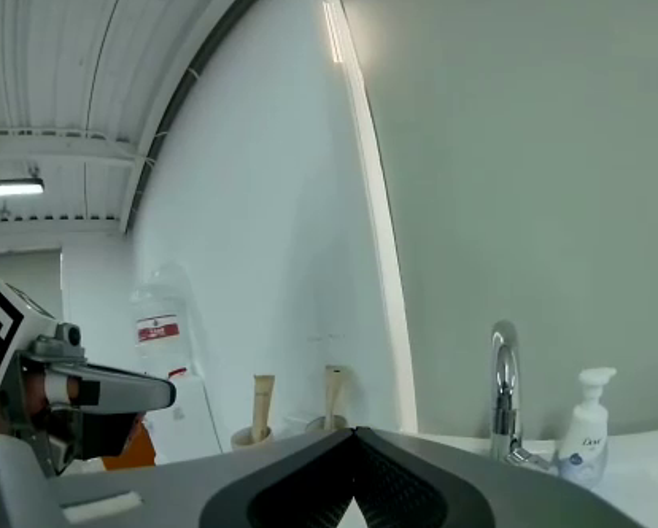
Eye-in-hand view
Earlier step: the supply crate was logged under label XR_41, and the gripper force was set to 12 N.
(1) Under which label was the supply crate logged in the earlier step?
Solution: It was logged under XR_41.
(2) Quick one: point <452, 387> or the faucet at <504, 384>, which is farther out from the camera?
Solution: Point <452, 387>
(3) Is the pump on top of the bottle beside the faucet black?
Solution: No, the pump is white.
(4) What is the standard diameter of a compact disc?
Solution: Twelve centimetres.
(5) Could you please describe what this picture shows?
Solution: The picture shows a washbasin area seen past a gripper, with a chrome faucet, a white pump bottle, two cups holding tube-like items, a large clear water bottle in the background, and a white ceiling above.
